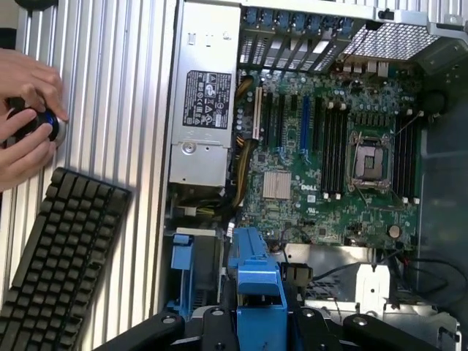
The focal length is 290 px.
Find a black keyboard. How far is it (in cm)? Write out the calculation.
Location: (58, 256)
Edge pixels: (23, 255), (96, 282)
Span in pixels = sqrt((96 - 23)^2 + (282 - 255)^2) = 78 px
Real span: about 12.0 cm
Depth = focal length * real span / span in pixels = 290 * 12.0 / 78 = 44.6 cm
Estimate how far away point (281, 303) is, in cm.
10.6
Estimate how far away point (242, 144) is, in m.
0.441
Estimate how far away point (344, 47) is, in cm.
40.1
